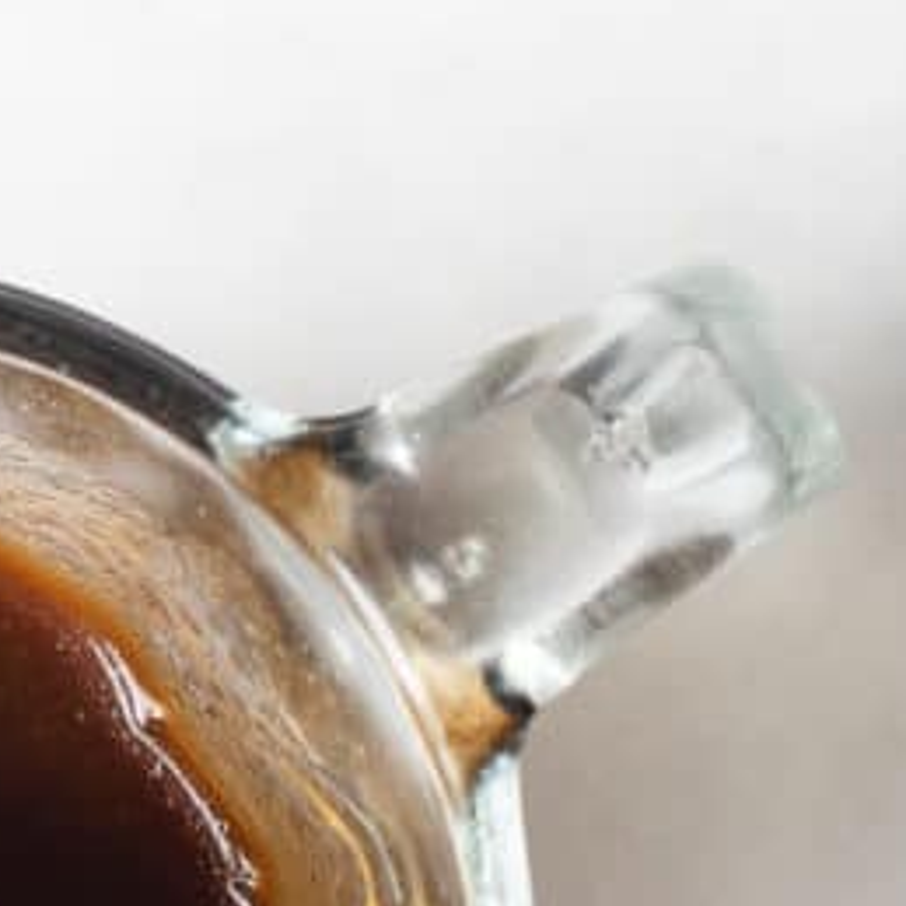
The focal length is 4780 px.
In the real world, how wide is the measuring cup handle at pixel (550,487)?
-> 2.1 centimeters.
Report the point-to-point distance between the glass measuring cup at pixel (288,697) and the measuring cup handle at pixel (550,487).
(A) 2.8 centimeters (B) 9.3 centimeters (C) 17.0 centimeters (D) 5.0 centimeters
-> A
